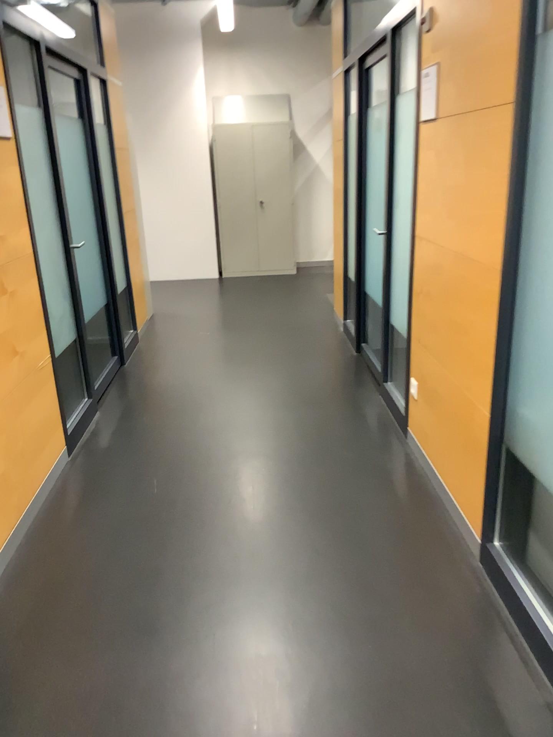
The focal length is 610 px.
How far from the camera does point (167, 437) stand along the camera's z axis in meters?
3.41

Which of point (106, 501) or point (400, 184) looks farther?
point (400, 184)

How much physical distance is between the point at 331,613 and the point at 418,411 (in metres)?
1.25

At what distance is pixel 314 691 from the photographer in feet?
5.71

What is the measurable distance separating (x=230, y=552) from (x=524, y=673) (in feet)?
3.59

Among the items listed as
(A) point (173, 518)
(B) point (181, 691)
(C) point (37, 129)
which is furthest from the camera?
(C) point (37, 129)

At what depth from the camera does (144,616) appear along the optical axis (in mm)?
2049

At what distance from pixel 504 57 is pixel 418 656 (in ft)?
6.00

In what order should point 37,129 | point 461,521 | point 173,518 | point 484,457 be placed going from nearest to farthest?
point 484,457 < point 461,521 < point 173,518 < point 37,129

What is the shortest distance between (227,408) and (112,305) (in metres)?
1.37

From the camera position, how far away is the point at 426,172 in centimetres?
265

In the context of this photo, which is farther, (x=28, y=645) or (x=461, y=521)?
(x=461, y=521)

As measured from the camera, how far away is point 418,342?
296 cm

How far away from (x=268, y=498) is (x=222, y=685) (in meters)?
1.05

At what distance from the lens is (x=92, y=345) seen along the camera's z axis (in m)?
3.94

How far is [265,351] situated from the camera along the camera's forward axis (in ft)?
15.8

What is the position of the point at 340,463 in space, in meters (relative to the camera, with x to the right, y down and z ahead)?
(0.32, 0.52, 3.05)

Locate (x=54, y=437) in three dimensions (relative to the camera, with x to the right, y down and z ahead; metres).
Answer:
(-1.04, 0.36, 2.87)

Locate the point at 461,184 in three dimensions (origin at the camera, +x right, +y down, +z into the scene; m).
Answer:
(0.68, -0.64, 2.22)

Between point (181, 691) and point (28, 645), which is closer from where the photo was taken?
point (181, 691)

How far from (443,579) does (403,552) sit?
196 mm

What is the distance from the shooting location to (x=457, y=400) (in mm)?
2424

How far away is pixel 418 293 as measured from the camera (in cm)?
292
